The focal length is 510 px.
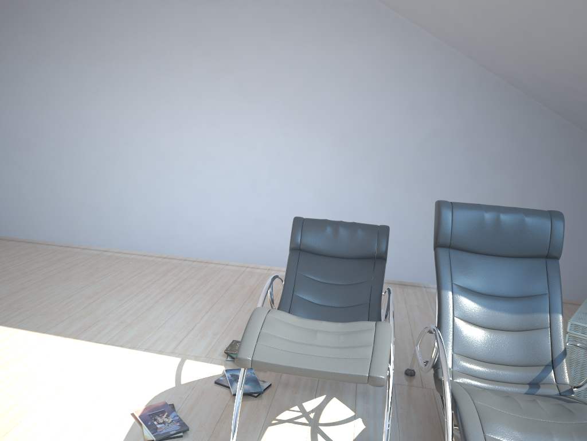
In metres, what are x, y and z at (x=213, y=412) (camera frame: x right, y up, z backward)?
(-0.46, -1.10, -2.91)

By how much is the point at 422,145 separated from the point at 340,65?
1.20 metres

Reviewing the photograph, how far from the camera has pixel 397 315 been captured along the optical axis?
15.3 feet

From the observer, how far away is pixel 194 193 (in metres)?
5.79

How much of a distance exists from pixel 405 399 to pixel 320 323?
108 centimetres

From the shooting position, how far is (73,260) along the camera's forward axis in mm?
5592

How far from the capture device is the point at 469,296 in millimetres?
2927

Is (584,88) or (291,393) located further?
(584,88)

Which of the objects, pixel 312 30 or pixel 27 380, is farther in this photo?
pixel 312 30

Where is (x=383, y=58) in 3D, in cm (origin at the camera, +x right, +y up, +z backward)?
(92, 166, -524)

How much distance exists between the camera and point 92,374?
3.23 meters

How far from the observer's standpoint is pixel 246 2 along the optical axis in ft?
17.5

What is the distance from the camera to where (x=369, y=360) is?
7.04ft

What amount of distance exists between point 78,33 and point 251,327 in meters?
4.74

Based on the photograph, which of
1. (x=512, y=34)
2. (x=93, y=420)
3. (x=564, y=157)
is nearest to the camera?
(x=93, y=420)

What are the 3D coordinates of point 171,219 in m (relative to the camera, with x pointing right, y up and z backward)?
(-1.41, 0.01, -5.88)

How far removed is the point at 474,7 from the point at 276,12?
2324mm

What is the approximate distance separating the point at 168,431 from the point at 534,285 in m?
2.18

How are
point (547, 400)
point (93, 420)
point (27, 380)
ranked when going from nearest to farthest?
point (547, 400), point (93, 420), point (27, 380)

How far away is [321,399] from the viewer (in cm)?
313

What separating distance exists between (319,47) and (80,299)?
3.40 m

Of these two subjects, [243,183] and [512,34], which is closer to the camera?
[512,34]

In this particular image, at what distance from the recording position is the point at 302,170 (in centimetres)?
556
